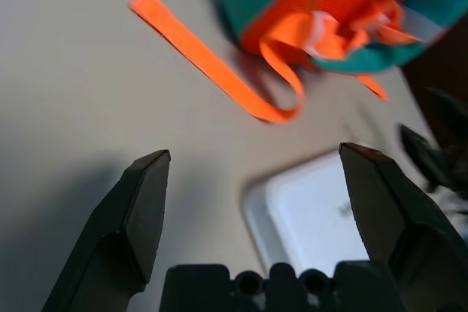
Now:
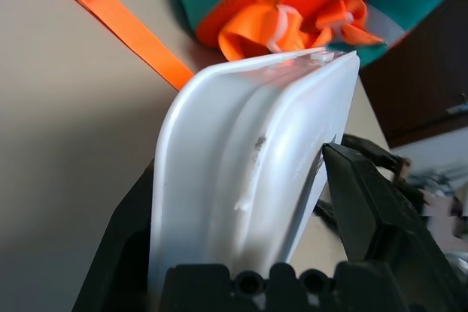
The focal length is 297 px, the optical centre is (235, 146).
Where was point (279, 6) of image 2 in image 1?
[314, 13]
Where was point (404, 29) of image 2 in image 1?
[441, 26]
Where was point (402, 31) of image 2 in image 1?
[439, 28]
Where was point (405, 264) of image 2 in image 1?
on the gripper
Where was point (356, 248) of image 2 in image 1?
on the gripper
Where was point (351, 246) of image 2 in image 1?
on the gripper
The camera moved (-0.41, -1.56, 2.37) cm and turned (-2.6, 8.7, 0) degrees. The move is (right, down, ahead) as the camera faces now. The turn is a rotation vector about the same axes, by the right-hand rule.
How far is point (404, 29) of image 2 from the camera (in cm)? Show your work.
Match in image 1: (441, 26)
Lens distortion: small
Without the rotation = (441, 26) rotated by (2.6, -8.7, 0) degrees = (383, 21)
Shift in x = 383 - 404 = -21 px
Pixels from centre = 383 - 235 = 148 px
Depth = (focal length · move right - pixels from centre · move ahead) / shift = (297 · (-0.41) - 148 · 2.37) / (-21) = (-121.77 - 350.76) / (-21) = -472.53 / (-21) = 22.5 cm
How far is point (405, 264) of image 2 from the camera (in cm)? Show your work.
Match in image 1: it moves with the camera, so can't triangulate
Depth ≈ 7.1 cm
